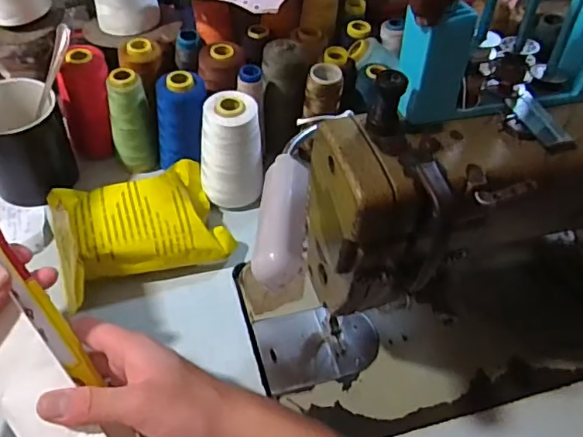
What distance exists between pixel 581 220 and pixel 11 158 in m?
0.46

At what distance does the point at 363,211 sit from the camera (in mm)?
273

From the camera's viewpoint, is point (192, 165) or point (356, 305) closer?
point (356, 305)

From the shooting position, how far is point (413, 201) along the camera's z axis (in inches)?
10.94

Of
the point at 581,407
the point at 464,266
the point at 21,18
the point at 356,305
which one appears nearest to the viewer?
the point at 356,305

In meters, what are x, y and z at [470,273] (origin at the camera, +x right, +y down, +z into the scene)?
(0.158, 0.048, 0.490)

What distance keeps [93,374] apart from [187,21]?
0.43 m

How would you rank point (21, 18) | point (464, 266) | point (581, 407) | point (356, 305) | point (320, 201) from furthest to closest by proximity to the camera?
point (21, 18) → point (464, 266) → point (581, 407) → point (356, 305) → point (320, 201)

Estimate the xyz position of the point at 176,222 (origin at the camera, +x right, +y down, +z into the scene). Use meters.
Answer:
(-0.100, 0.003, 0.474)

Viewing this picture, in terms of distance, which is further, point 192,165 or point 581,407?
point 192,165

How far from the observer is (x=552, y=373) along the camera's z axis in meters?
0.45

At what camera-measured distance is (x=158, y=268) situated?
0.47 meters

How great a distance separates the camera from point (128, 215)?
466 mm

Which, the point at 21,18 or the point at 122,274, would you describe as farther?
the point at 21,18

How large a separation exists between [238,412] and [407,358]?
17.8 centimetres

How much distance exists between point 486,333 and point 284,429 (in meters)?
0.22

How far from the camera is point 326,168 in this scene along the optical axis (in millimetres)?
305

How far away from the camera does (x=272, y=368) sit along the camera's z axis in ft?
1.43

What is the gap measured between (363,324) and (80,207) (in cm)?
26.6

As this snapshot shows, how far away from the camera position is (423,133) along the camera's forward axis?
0.979 feet

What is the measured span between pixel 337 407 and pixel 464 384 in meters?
0.11

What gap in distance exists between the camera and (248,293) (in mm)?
480

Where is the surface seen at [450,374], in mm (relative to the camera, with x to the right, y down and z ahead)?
(127, 126, 447)
